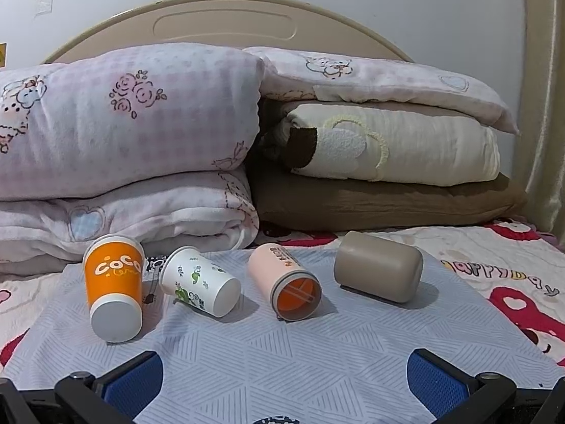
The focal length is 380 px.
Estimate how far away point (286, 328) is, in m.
0.430
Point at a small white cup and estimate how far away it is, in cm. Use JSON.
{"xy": [191, 278], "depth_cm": 42.4}
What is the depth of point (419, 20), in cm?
99.3
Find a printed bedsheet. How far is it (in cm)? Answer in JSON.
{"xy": [525, 262], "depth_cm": 64.9}
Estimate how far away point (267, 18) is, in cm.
88.8
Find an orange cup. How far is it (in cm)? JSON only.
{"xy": [111, 262], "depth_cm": 41.3}
